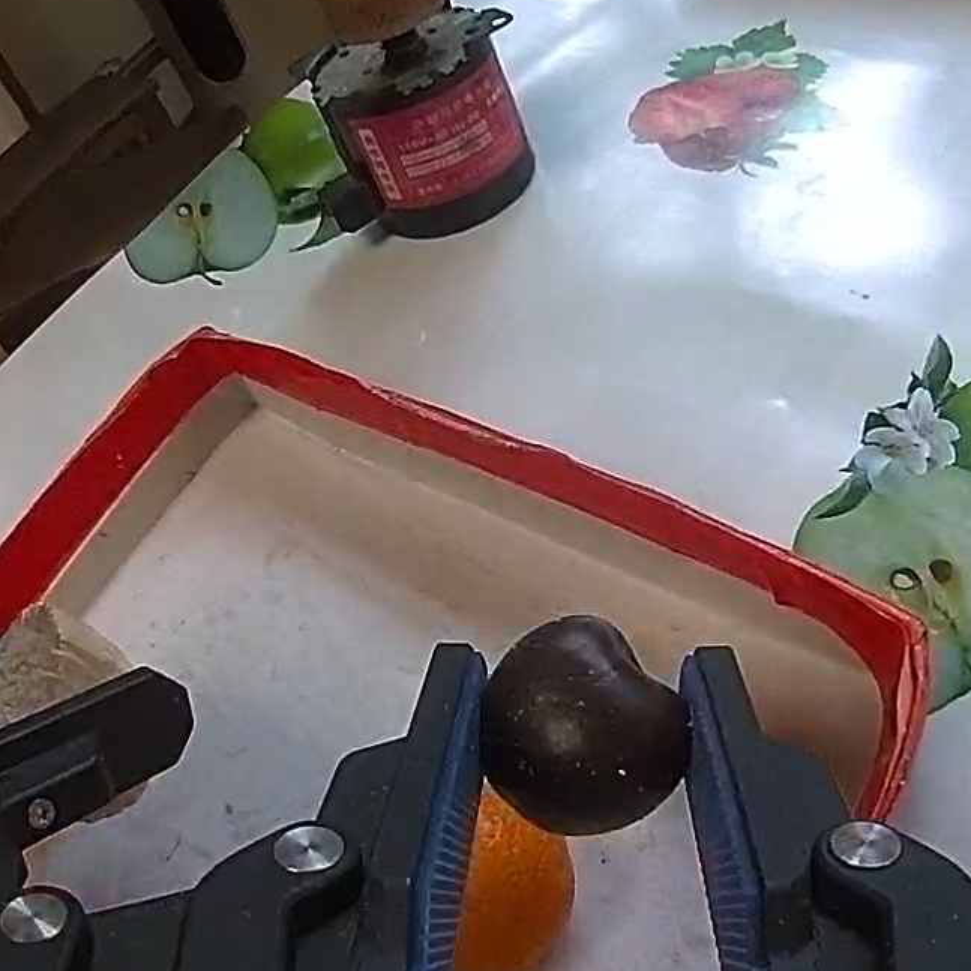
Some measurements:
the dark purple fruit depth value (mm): 109
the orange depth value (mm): 132
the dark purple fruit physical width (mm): 27
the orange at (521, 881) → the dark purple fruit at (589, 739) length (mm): 42
